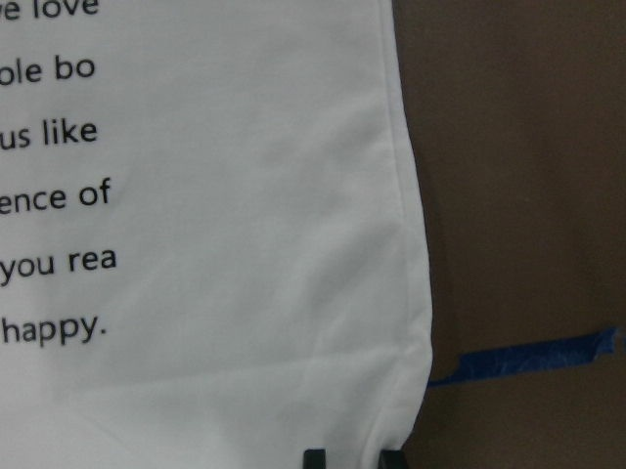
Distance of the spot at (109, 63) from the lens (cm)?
15.9 centimetres
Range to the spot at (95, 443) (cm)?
15.6 centimetres
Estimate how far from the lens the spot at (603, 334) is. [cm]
16.1 centimetres
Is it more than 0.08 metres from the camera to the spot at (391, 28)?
Yes
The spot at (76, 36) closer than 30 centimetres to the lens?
Yes
